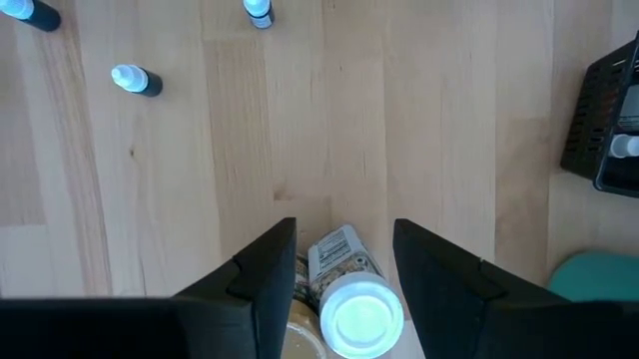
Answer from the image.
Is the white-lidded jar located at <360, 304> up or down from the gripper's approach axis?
down
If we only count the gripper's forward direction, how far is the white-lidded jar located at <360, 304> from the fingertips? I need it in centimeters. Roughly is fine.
4 centimeters
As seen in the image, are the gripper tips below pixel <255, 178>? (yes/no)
yes
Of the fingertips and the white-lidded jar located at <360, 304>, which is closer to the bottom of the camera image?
the white-lidded jar located at <360, 304>
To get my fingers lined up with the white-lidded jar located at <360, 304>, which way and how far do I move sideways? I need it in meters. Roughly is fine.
0.01 meters to the right
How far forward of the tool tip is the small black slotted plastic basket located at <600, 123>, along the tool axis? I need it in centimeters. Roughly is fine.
14 centimeters
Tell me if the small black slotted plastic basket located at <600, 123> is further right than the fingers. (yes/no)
yes
